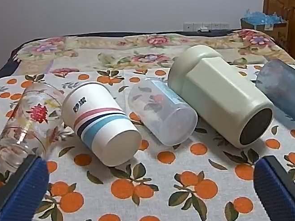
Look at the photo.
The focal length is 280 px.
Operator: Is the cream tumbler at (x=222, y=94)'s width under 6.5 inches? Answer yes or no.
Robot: Yes
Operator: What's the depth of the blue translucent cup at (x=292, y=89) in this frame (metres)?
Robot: 0.356 metres
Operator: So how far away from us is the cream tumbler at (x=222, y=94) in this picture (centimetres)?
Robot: 31.1 centimetres
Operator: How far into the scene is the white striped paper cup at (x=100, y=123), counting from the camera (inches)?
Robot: 10.9 inches
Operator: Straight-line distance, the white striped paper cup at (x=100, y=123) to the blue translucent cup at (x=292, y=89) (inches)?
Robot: 10.4 inches
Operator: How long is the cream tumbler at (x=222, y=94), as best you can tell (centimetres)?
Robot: 14.6 centimetres
